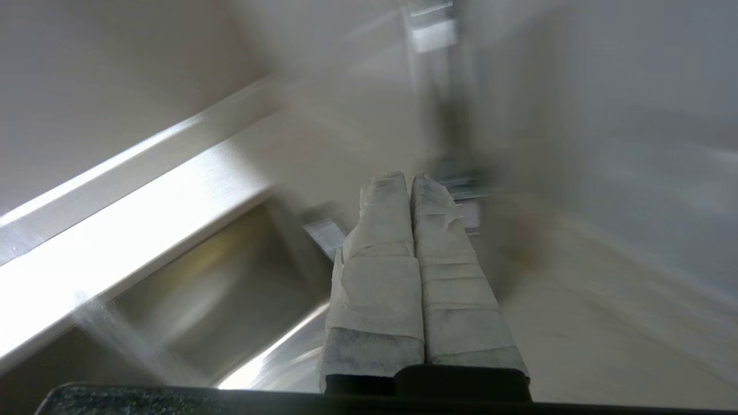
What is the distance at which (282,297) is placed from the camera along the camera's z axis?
1.736ft

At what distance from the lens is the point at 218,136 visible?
1.939ft

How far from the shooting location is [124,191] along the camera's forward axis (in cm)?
54.7

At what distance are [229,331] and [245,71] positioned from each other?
0.403m

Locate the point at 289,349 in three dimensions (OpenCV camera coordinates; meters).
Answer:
(-0.115, 0.200, 0.528)

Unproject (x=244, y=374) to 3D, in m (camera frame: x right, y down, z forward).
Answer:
(-0.176, 0.231, 0.515)

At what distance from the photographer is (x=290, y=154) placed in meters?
0.547

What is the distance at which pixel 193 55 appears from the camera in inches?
21.94

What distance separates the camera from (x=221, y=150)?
585 mm

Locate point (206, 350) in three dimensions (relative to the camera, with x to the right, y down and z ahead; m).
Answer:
(-0.217, 0.187, 0.487)

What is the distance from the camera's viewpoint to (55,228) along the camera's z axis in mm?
524

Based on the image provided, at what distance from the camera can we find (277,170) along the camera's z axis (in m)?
0.514

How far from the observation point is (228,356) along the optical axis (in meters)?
0.510
